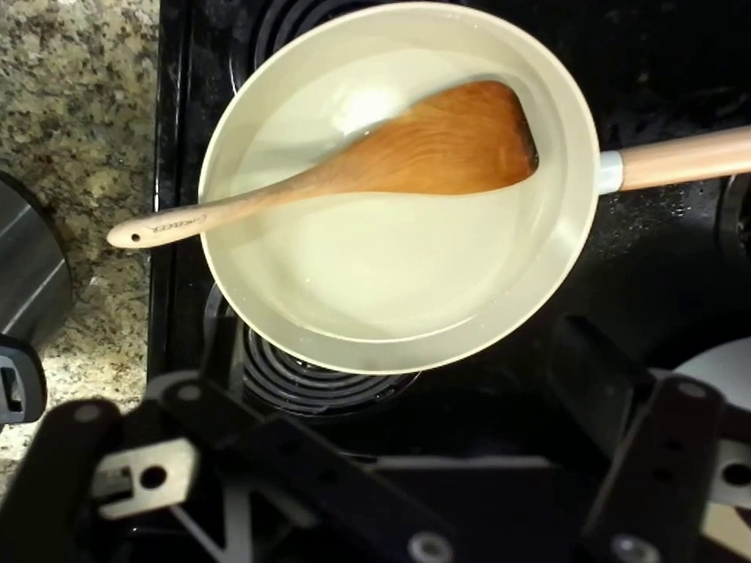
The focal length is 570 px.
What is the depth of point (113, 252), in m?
0.561
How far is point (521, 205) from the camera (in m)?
0.457
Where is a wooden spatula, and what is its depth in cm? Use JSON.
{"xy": [450, 149], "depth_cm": 42.2}
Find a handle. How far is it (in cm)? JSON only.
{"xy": [746, 149], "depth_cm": 40.2}
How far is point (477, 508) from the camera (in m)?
0.087
